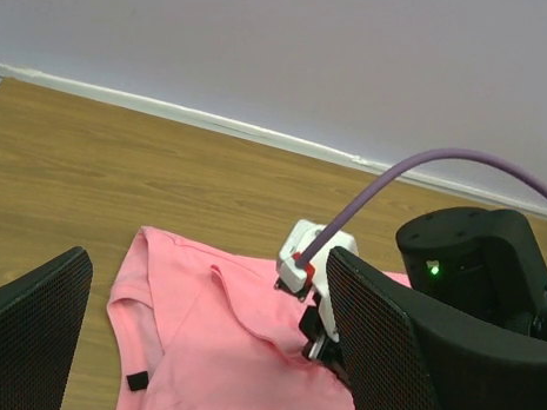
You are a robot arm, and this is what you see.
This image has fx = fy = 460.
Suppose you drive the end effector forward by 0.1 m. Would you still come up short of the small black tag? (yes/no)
No
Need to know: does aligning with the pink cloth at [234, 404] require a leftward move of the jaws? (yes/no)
No
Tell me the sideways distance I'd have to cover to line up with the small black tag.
0.075 m to the left
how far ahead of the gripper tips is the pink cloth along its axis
0.043 m
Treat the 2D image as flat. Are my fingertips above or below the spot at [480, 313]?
Above
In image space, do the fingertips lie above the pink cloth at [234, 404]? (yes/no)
Yes
